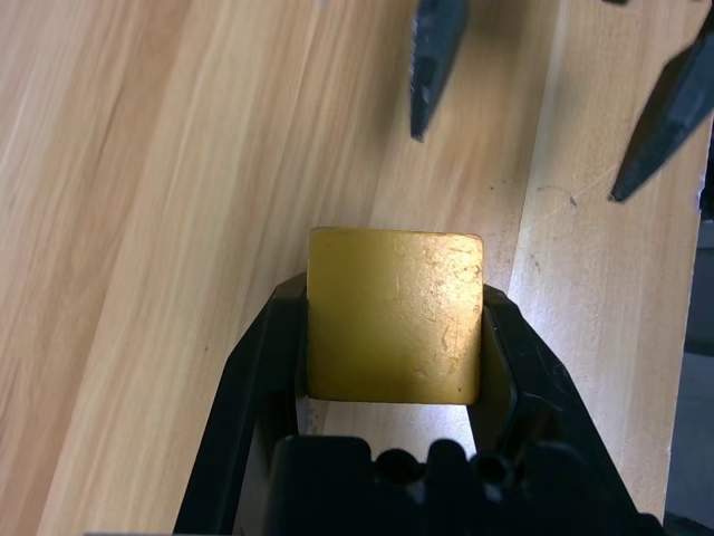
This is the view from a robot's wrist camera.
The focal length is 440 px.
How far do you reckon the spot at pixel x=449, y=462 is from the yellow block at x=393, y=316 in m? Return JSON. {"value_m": 0.042}
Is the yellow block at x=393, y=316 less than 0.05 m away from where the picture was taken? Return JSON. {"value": false}
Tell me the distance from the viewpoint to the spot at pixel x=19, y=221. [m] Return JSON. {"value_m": 0.258}
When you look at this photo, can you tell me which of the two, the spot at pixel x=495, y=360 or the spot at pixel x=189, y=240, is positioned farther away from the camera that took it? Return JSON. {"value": "spot at pixel x=189, y=240"}
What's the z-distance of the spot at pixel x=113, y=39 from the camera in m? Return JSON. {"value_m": 0.271}
